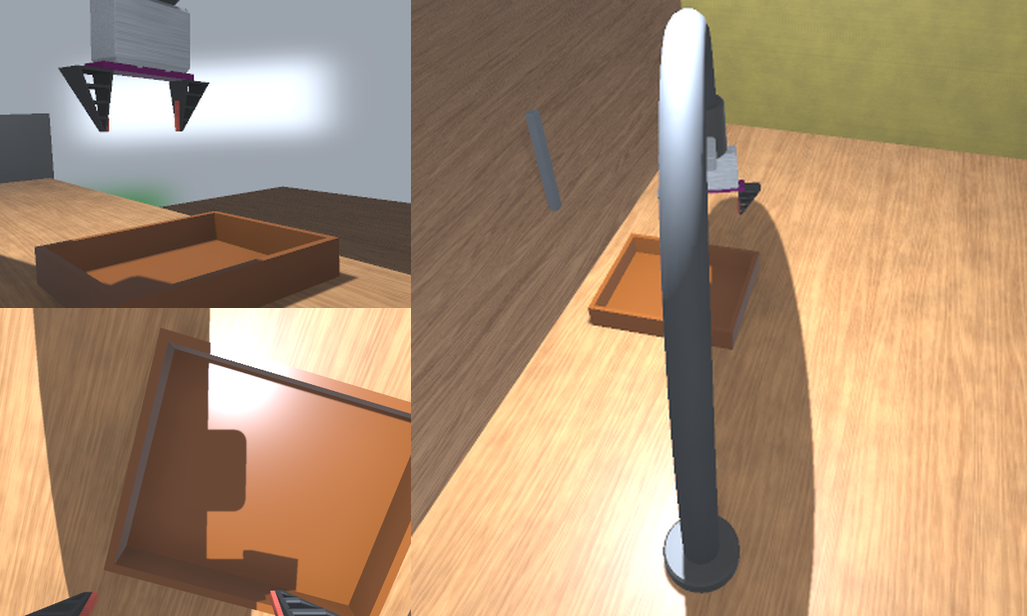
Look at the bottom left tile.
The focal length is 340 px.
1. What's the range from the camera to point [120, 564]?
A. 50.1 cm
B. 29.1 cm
B.
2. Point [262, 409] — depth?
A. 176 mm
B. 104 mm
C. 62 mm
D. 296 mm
D.
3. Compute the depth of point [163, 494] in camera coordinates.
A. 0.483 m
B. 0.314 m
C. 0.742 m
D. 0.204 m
B.
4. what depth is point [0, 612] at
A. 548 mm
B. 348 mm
B.
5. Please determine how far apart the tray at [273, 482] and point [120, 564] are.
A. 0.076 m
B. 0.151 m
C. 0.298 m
B.
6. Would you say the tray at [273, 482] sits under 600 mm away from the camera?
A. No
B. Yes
B.
